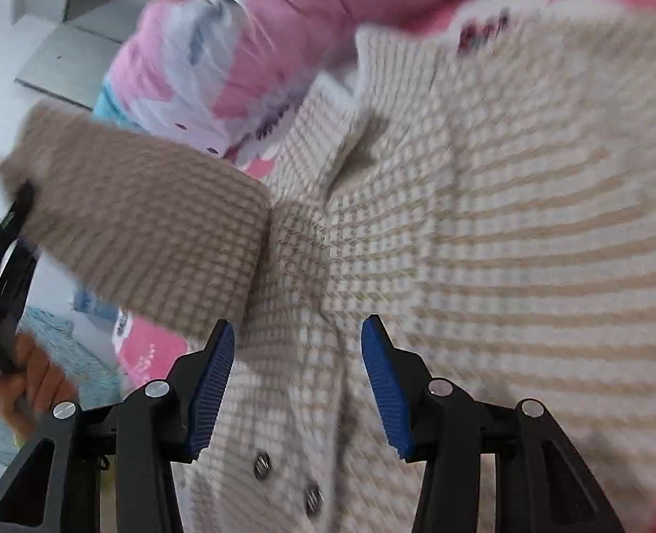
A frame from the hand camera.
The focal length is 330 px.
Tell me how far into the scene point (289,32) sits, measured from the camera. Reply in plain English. Measured from the camera, point (289,32) is 0.28 meters away.
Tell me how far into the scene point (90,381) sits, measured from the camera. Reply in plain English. Measured from the camera, point (90,381) is 1.65 meters away.
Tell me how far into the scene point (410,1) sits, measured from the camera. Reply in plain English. Measured from the camera, point (410,1) is 0.23 meters away.
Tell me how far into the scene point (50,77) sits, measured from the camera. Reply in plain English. Measured from the camera, point (50,77) is 1.50 meters away.
